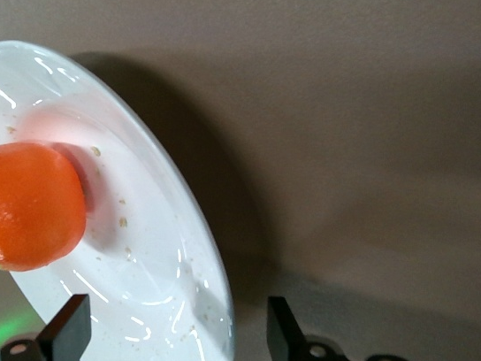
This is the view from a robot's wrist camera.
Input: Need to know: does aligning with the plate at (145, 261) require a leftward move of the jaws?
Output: yes
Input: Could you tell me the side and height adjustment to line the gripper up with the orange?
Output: left 80 mm, up 56 mm
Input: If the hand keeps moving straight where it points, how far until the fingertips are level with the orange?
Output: approximately 13 mm
